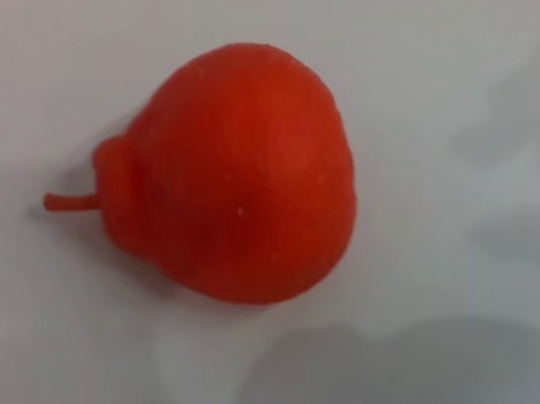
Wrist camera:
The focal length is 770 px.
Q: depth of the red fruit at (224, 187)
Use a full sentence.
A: The red fruit at (224, 187) appears at a camera distance of 22.9 cm.
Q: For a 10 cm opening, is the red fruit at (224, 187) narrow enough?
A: yes
